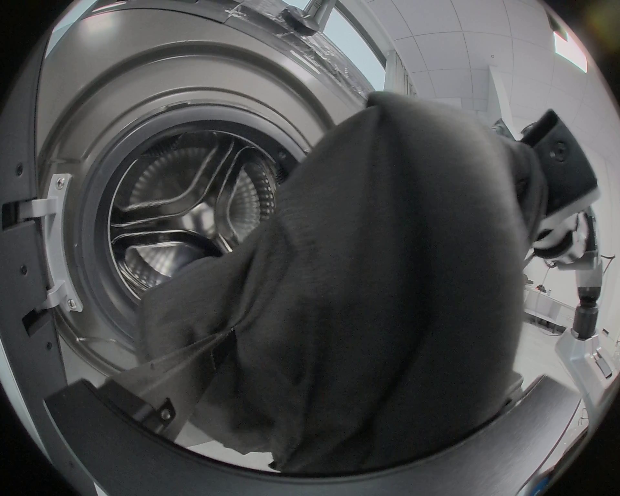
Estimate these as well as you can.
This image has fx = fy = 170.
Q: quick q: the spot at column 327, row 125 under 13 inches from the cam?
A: yes
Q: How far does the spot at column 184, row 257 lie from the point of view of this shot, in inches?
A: 14.7
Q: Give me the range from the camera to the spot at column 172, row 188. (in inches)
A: 12.4
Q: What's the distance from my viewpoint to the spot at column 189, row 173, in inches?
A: 13.1
